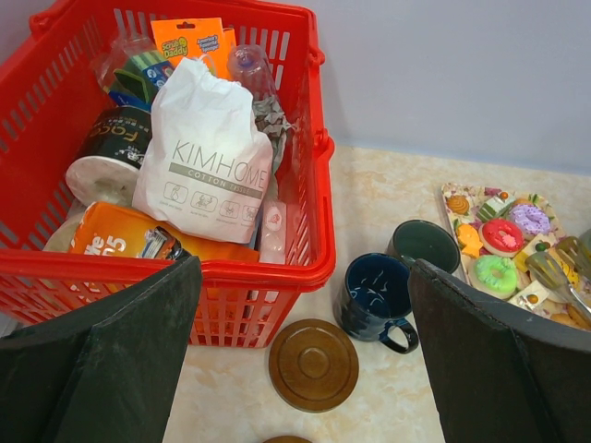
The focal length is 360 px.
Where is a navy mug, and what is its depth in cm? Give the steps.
Pixel: (366, 288)
Endpoints: (370, 341), (397, 260)
Span in the image = sqrt((397 - 370)^2 + (341 - 260)^2) = 85 px
Physical span: about 10.7 cm
Distance = focal length * physical span / span in the image = 360 * 10.7 / 85 = 45.3 cm
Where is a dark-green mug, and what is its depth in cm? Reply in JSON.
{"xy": [417, 239], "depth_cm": 50.4}
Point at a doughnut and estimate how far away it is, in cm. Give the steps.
Pixel: (501, 237)
Endpoints: (486, 222), (516, 252)
Span in the image = sqrt((516 - 486)^2 + (252 - 222)^2) = 42 px
Physical span: about 6.4 cm
Distance = focal length * physical span / span in the image = 360 * 6.4 / 42 = 54.9 cm
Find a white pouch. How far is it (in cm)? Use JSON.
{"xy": [206, 168], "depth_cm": 33.5}
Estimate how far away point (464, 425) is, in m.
0.10
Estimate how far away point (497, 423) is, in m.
0.08
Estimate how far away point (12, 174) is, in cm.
35.1
